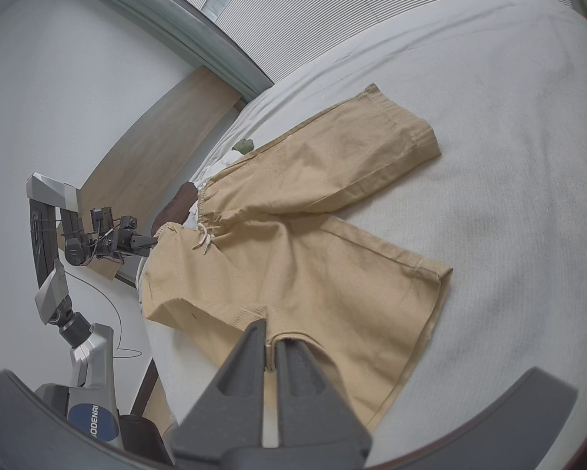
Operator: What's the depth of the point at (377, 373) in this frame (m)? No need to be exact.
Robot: 0.11m.
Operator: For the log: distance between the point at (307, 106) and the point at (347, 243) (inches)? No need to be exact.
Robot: 16in
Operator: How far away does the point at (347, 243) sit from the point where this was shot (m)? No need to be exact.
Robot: About 0.18m from the camera.
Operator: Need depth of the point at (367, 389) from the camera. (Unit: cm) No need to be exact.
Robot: 11cm from the camera.
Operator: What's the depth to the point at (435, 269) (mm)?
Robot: The point at (435, 269) sits about 120mm away.
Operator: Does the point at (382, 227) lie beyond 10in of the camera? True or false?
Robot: false
